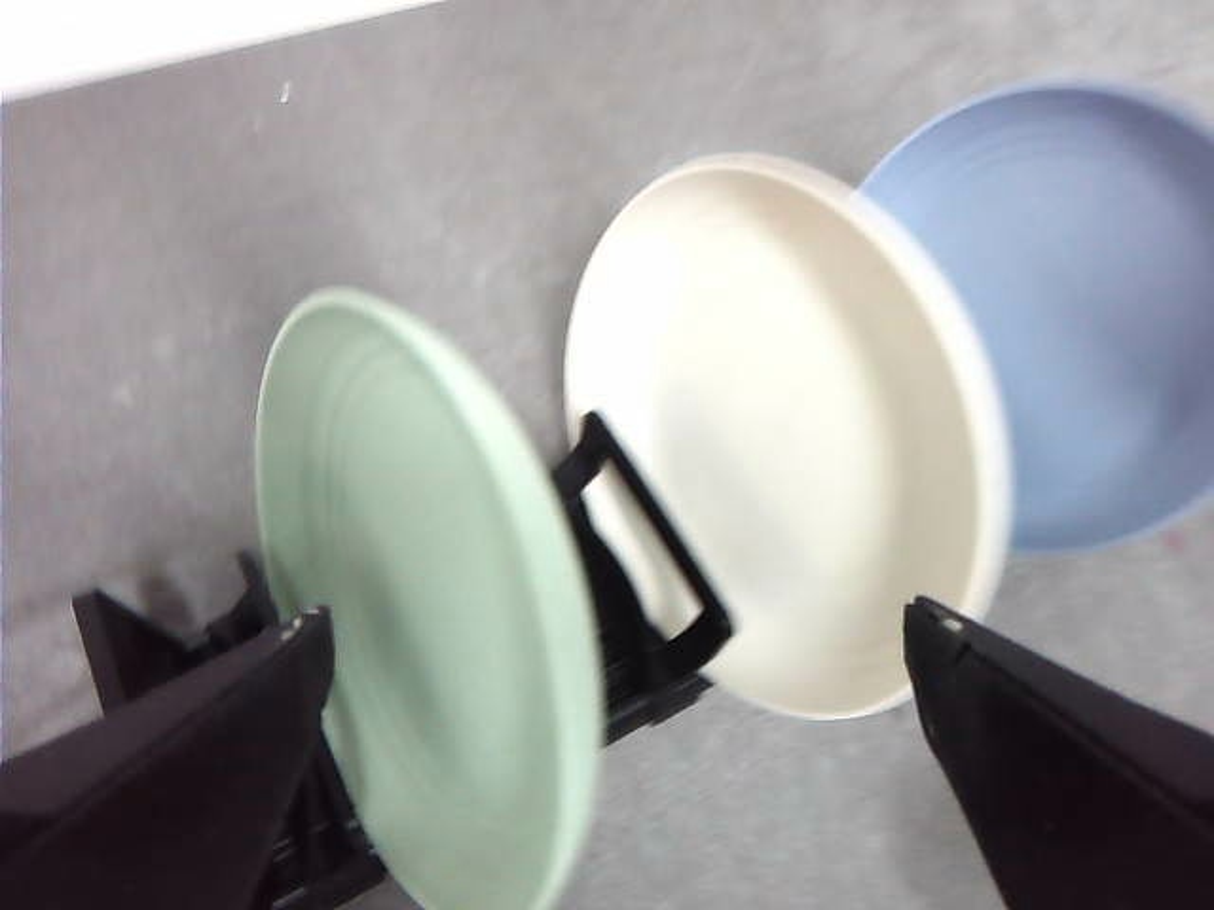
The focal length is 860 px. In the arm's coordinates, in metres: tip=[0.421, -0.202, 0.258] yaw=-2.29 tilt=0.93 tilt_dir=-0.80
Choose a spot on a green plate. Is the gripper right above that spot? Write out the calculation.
Green plate: pixel (427, 605)
Where the gripper would land: (586, 756)
Error right in the image: about -0.049 m
Error up in the image: about 0.061 m
Image right, in the arm's axes = (cos(yaw), sin(yaw)) = (cos(-2.29), sin(-2.29)) = (-0.659, -0.752)
Image up, in the arm's axes = (-sin(yaw), cos(yaw)) = (0.752, -0.659)
Move = error right * image right + error up * image up = -0.049 * (-0.659, -0.752) + 0.061 * (0.752, -0.659) = (0.078, -0.003) m
Goal = tip + move = (0.421, -0.202) + (0.078, -0.003) = (0.499, -0.205) m
Distance to move = sqrt(0.078^2 + (-0.003)^2) = 0.078 m
Lined up (within 0.02 m)? 0.078 >= 0.02, so no
